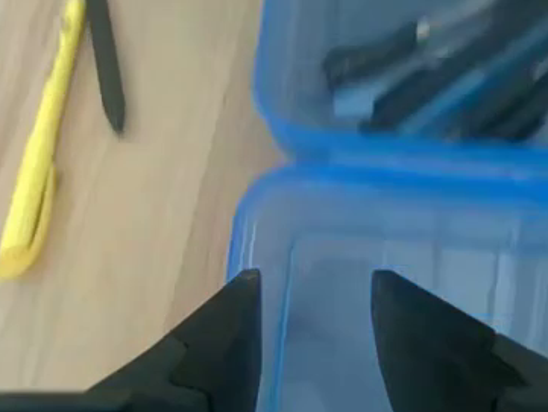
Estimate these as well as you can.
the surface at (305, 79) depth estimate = 221 millimeters
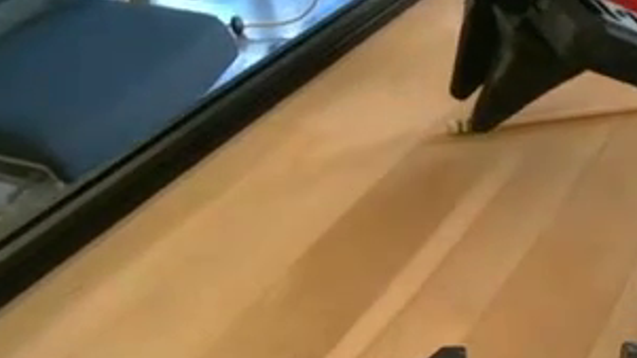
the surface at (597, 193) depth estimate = 333 millimeters
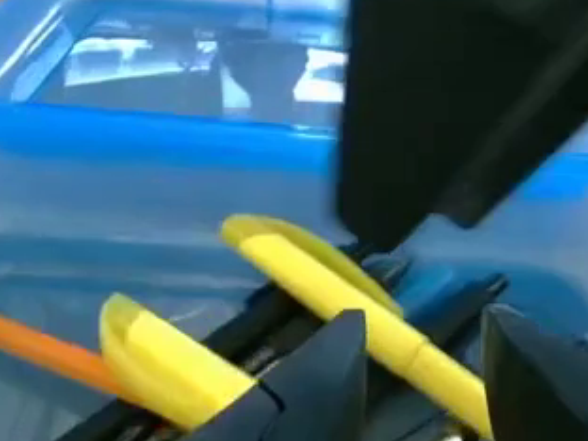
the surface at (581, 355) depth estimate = 79 millimeters
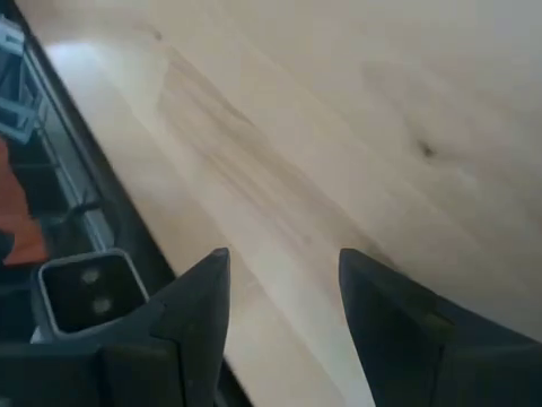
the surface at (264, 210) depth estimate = 139 millimeters
